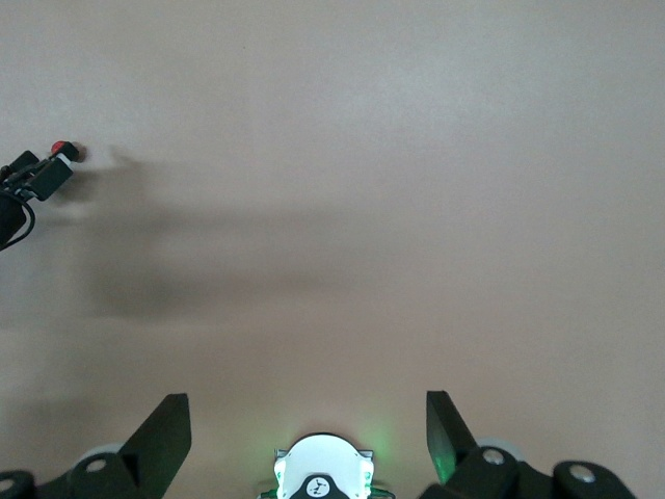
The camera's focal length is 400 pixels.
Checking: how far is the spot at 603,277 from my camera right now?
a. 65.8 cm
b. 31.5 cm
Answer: a. 65.8 cm
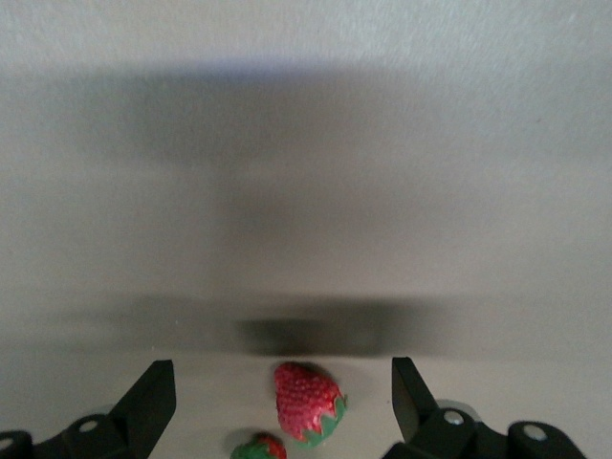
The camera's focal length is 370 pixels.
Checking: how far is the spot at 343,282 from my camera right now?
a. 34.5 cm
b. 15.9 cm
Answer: b. 15.9 cm
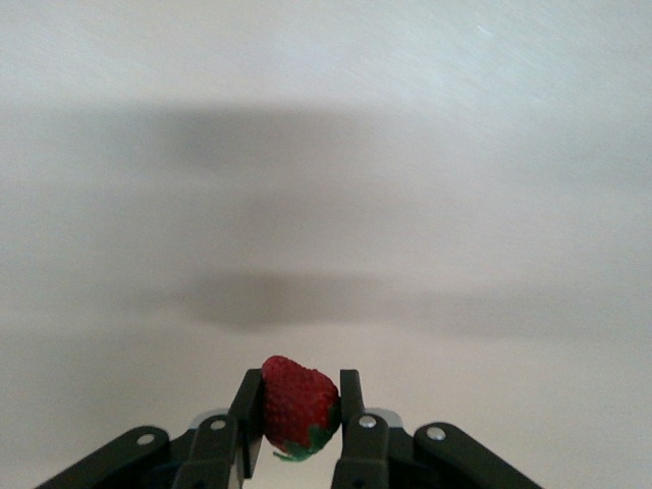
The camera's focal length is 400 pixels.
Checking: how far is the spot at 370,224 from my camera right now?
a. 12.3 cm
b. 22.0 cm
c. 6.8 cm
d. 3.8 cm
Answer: b. 22.0 cm
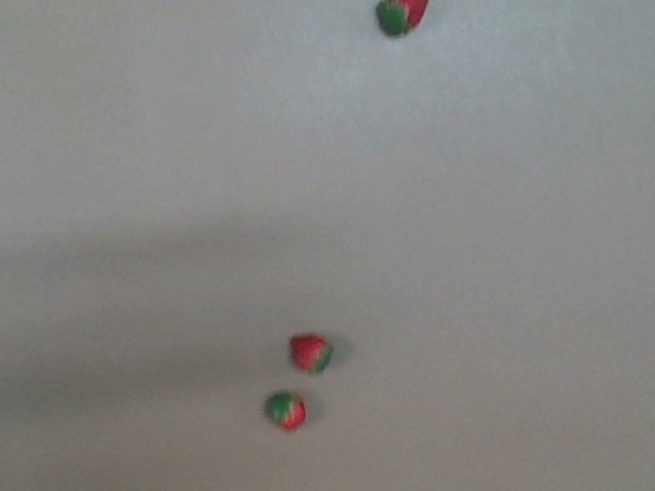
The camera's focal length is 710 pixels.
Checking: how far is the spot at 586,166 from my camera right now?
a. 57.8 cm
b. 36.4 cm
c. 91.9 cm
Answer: a. 57.8 cm
